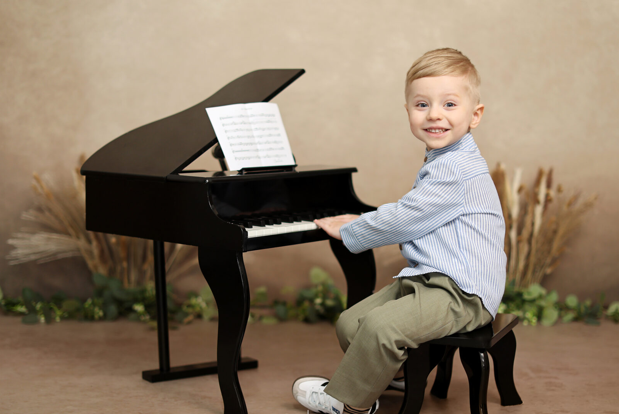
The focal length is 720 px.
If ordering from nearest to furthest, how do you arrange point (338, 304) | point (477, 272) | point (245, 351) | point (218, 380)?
point (477, 272) → point (218, 380) → point (245, 351) → point (338, 304)

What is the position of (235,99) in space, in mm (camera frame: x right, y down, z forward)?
(-314, -457, 3050)

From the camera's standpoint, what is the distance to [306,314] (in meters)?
4.44

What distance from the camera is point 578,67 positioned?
4652 millimetres

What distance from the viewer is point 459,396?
2.98 meters

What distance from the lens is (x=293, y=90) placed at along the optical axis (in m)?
4.70

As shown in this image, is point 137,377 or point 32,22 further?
point 32,22

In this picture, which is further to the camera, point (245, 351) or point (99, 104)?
point (99, 104)

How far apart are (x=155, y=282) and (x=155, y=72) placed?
1999 millimetres

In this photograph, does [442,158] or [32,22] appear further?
[32,22]

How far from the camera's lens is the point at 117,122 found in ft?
15.5

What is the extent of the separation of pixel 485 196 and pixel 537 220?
2.07 m

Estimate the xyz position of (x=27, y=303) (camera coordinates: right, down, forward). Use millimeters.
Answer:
(-1794, 613, 4558)

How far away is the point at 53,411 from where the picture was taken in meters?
2.80

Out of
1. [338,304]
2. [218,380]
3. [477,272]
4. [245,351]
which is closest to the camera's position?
[477,272]

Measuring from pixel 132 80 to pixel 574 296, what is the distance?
3.16 metres

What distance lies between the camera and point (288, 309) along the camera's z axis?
14.9ft

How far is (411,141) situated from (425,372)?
97.2 inches

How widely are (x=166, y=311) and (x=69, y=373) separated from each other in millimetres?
561

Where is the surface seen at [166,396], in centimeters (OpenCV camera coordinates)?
(-60, 80, 301)

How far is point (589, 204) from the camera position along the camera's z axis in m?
4.50

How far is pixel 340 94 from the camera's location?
15.4 feet

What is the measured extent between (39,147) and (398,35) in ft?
8.08
